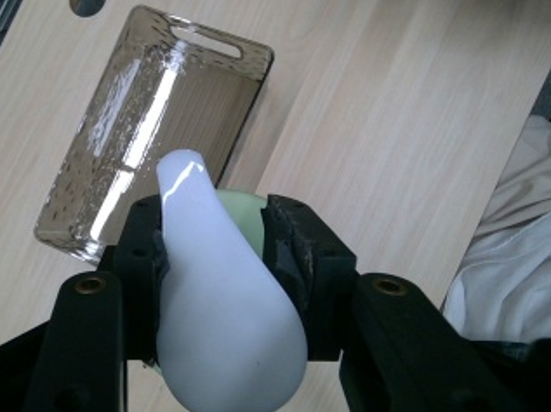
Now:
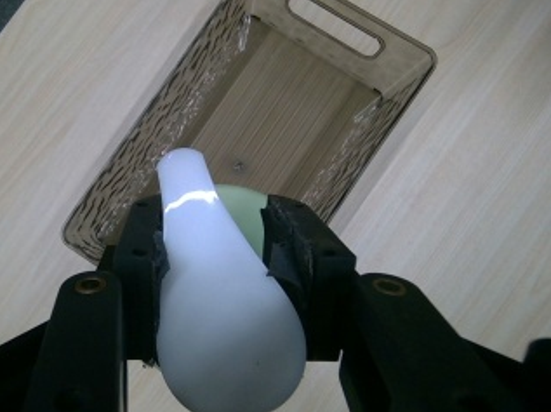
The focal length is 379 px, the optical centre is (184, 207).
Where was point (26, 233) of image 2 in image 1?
[20, 244]
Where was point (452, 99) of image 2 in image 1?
[320, 74]
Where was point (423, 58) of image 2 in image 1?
[265, 52]
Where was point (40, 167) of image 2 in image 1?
[21, 192]
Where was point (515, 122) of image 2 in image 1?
[371, 81]
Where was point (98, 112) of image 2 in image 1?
[55, 142]
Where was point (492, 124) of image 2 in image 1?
[354, 86]
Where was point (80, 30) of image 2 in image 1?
[32, 83]
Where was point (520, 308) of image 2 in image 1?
[402, 225]
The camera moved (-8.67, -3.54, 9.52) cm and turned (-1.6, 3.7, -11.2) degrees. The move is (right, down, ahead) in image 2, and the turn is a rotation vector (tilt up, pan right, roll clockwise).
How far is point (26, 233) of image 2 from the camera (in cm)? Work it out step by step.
Same point in image 1: (20, 244)
Lens distortion: small
Corrected for the turn = (20, 244) rotated by (1.6, -3.7, 11.2) degrees = (-13, 198)
Disparity in x = -13 - 26 = -39 px
Pixels from centre = -13 - 184 = -197 px
Depth = (focal length * move right - pixels from centre * move ahead) / disparity = (379 * (-8.67) - (-197) * 9.52) / (-39) = (-3285.93 - (-1875.44)) / (-39) = -1410.49 / (-39) = 36.2 cm
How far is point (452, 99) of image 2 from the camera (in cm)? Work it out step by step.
Same point in image 1: (320, 74)
Lens distortion: small
Corrected for the turn = (320, 74) rotated by (1.6, -3.7, 11.2) degrees = (318, 92)
Disparity in x = 318 - 452 = -134 px
Pixels from centre = 318 - 184 = 134 px
Depth = (focal length * move right - pixels from centre * move ahead) / disparity = (379 * (-8.67) - 134 * 9.52) / (-134) = (-3285.93 - 1275.68) / (-134) = -4561.61 / (-134) = 34.0 cm
